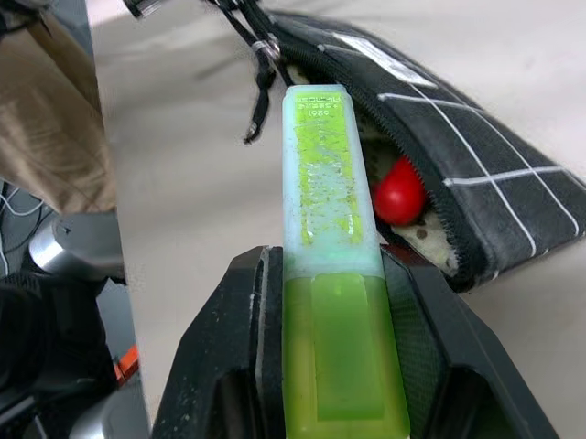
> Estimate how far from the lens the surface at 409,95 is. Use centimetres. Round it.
The camera is 14 cm from the surface at 409,95.
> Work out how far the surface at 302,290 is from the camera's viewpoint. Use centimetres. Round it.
Maybe 8 cm.
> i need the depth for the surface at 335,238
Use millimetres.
87 mm or so.
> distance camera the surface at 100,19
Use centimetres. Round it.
It's about 38 cm away.
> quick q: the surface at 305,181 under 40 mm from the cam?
No.
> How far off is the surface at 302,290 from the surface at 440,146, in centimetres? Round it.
About 8 cm.
